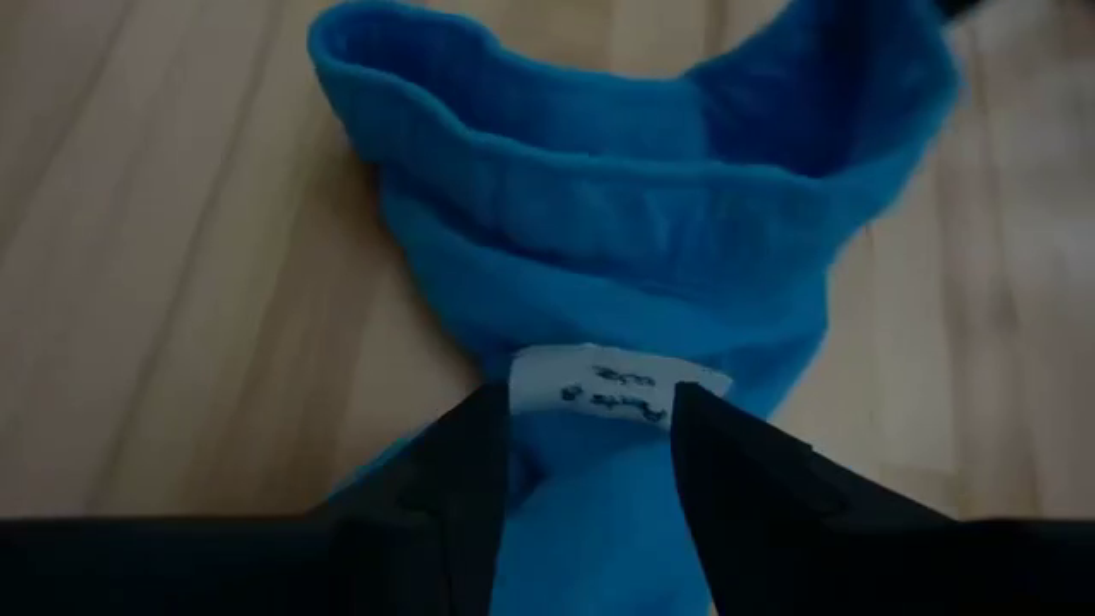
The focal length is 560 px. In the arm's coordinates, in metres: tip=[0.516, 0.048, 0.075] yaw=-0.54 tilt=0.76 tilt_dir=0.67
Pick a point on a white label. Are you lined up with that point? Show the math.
White label: at (616, 385)
Spot straight below the gripper: (535, 439)
Error right in the picture ≈ 0.018 m
Error up in the picture ≈ 0.013 m
Picture right, in the arm's axes = (cos(yaw), sin(yaw)) = (cos(-0.54), sin(-0.54)) = (0.858, -0.514)
Picture up, in the arm's axes = (-sin(yaw), cos(yaw)) = (0.514, 0.858)
Move = error right × picture right + error up × picture up = 0.018 × (0.858, -0.514) + 0.013 × (0.514, 0.858) = (0.022, 0.002) m
Goal = tip + move = (0.516, 0.048) + (0.022, 0.002) = (0.538, 0.050) m
Distance to move = √(0.022² + 0.002²) = 0.022 m
Lined up (within 0.02 m)? 0.022 ≥ 0.02, so no
